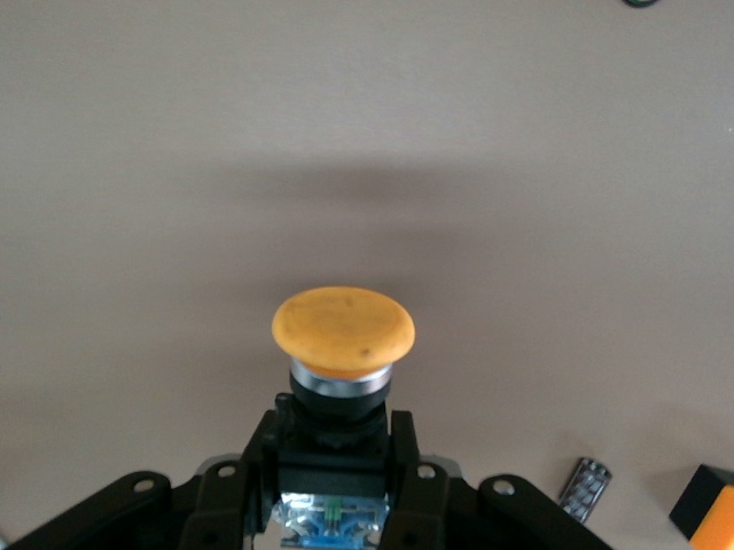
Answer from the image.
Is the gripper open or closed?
Closed on an object
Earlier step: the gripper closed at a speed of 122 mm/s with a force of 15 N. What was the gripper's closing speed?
The closing speed was 122 mm/s.
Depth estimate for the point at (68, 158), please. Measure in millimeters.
364 mm
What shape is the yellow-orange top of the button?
It is a rounded mushroom-like dome.
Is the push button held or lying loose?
Held between the gripper fingers
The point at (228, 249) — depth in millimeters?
389 mm
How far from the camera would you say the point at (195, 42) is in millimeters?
341 mm
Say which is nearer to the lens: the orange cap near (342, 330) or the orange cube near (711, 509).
the orange cap
